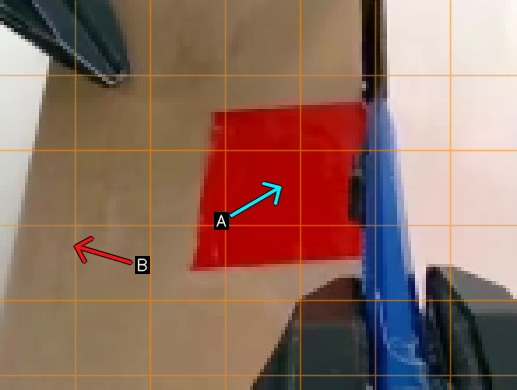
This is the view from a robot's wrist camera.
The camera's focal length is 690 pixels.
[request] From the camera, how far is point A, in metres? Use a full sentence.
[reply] Point A is at a depth of 0.158 m.
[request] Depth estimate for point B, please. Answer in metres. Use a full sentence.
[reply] The scene depth at point B is 0.160 m.
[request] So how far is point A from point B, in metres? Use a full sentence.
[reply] The distance separating point A and point B is roughly 0.047 m.
